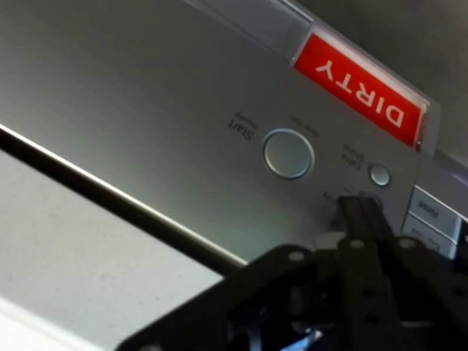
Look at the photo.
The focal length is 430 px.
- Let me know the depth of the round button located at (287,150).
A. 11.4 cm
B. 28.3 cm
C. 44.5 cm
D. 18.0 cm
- D
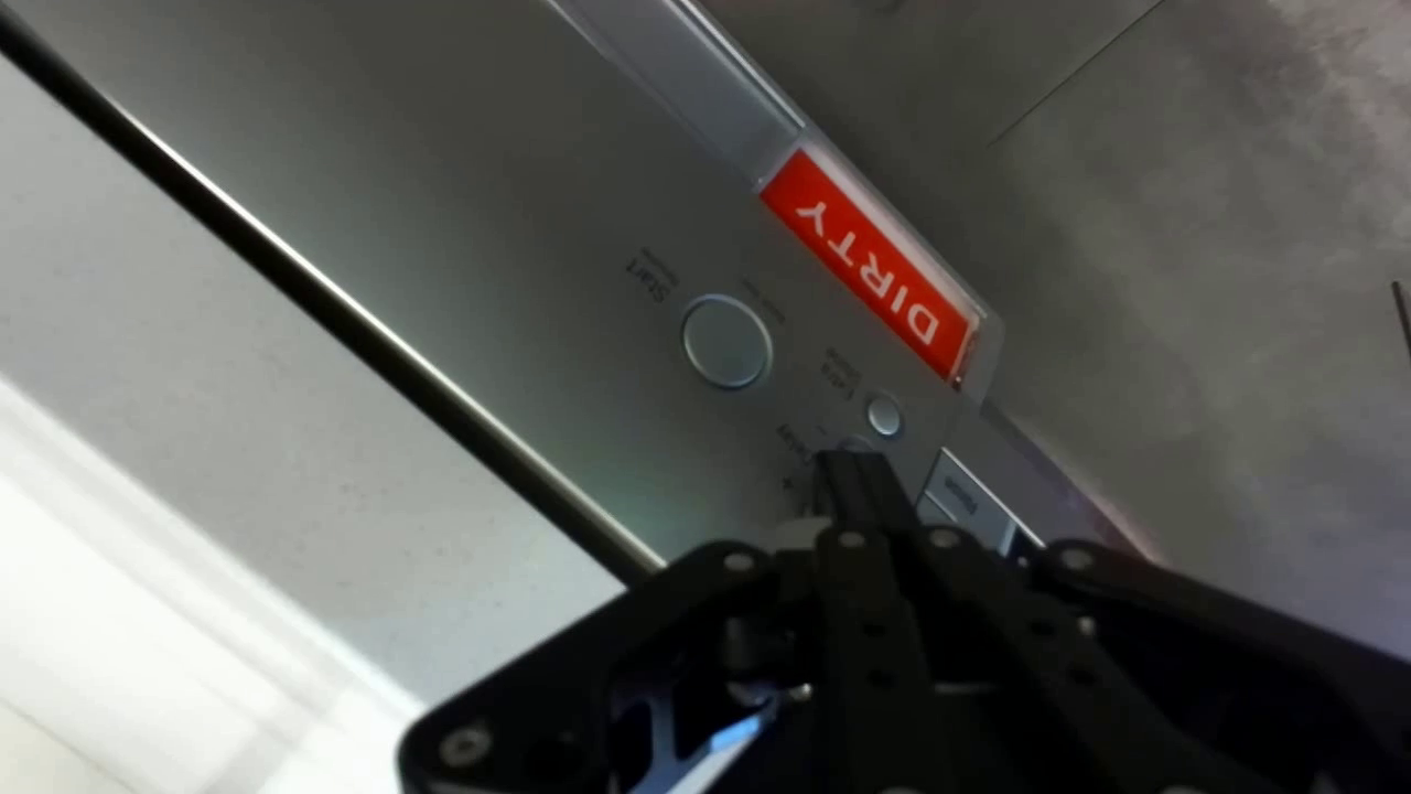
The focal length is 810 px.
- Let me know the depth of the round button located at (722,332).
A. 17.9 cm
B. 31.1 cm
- A
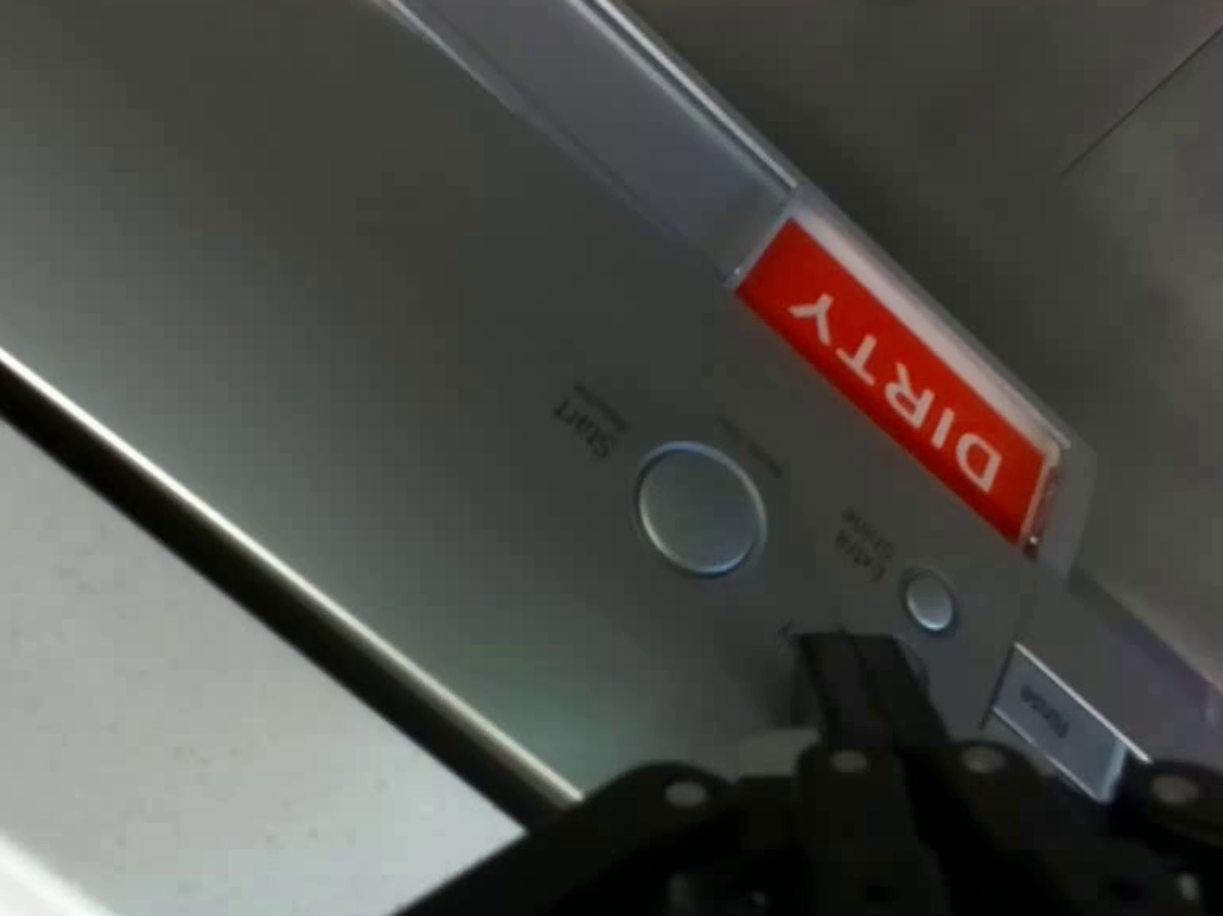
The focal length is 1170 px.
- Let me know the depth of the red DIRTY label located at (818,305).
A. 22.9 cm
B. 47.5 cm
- A
